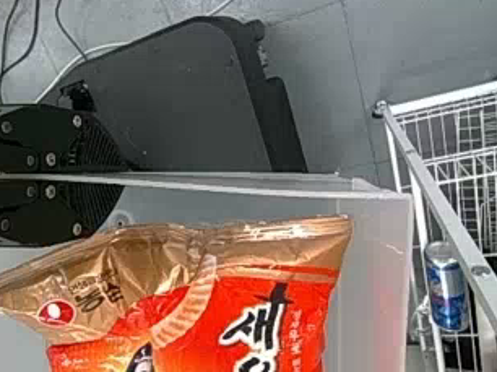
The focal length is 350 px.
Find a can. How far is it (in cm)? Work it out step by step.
Position in the image: (447, 288)
Endpoints: (441, 241), (453, 332)
Span in the image = √((453 − 441)² + (332 − 241)²) = 92 px
True span ≈ 14.5 cm
Depth = focal length × true span ÷ span in the image = 350 × 14.5 ÷ 92 = 55.2 cm
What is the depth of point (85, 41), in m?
1.002
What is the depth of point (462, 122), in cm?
78.7
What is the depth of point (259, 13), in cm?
84.2
